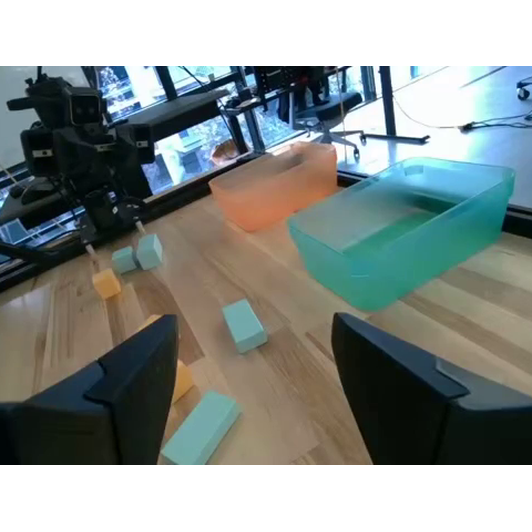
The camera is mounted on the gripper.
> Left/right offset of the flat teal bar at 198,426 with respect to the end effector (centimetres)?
3.1 left
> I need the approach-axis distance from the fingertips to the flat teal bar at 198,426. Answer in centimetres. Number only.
11.7
